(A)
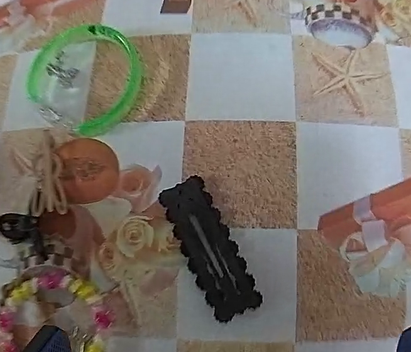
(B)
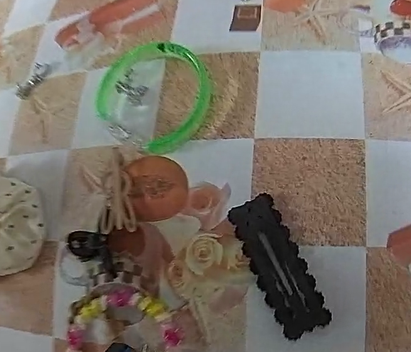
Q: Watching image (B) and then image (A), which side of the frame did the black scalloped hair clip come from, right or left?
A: right
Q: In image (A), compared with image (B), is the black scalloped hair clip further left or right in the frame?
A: left
